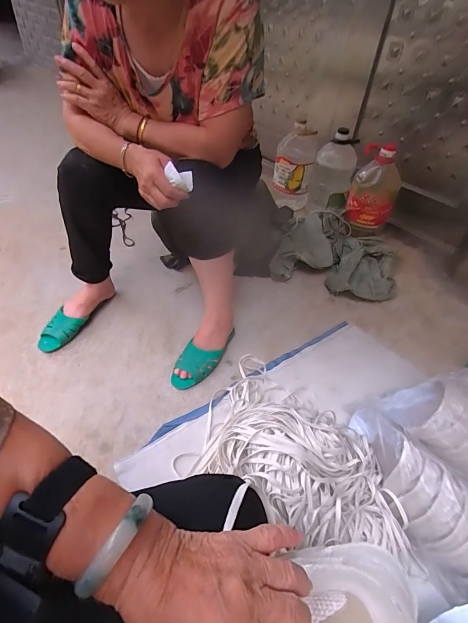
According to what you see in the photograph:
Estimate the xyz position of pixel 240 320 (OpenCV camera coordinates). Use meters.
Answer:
(0.019, 0.028, 1.037)

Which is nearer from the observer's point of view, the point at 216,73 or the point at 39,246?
the point at 216,73

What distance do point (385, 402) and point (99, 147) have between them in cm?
83.2

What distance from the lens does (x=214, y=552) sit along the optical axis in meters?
0.241

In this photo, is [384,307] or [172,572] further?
[384,307]

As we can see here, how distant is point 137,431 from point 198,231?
2.000 ft

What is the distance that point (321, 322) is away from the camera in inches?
43.16

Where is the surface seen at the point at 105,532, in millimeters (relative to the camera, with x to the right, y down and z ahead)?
(-83, 142, 225)

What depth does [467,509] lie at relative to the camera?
573 millimetres

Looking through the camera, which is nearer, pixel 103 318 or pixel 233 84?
pixel 233 84

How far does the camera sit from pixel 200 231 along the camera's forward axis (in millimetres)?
1096

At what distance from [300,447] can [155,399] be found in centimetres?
37.9

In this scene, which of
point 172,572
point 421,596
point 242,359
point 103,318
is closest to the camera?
point 172,572

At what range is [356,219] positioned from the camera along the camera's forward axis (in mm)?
1282

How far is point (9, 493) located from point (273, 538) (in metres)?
0.182

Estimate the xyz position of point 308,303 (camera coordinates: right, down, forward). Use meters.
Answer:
(0.241, -0.025, 1.130)

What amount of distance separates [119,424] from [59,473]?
632 mm

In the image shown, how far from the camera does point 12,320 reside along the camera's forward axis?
1058 mm

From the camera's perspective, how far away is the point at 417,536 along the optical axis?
61.8 centimetres

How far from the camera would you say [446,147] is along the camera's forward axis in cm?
124.7

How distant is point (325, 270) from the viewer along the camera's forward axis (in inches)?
46.82

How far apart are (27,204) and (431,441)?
1.515 meters

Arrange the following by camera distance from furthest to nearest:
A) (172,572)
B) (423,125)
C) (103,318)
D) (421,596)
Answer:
(423,125) > (103,318) > (421,596) > (172,572)
